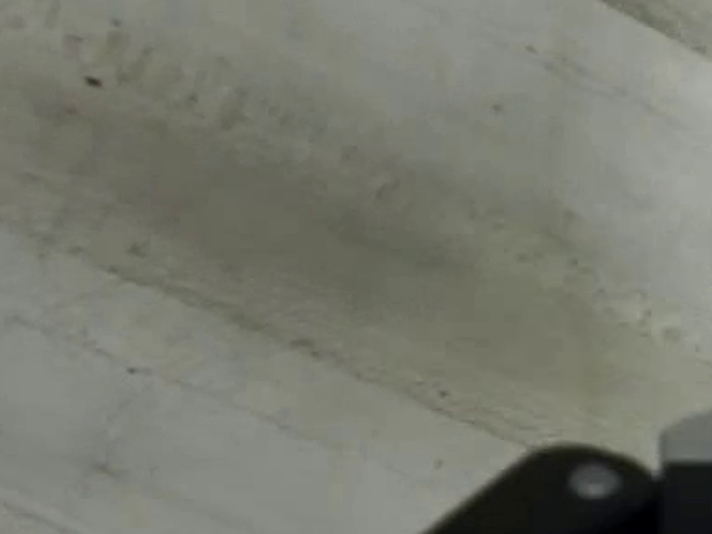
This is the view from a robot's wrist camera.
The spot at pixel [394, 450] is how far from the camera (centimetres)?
About 28.7 centimetres

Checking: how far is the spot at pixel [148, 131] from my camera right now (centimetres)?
About 26.3 centimetres

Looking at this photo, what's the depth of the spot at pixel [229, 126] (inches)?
About 10.2 inches

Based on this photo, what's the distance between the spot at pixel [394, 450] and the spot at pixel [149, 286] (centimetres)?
About 5.9 centimetres

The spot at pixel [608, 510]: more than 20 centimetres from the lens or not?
No

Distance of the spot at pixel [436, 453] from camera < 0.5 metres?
Yes

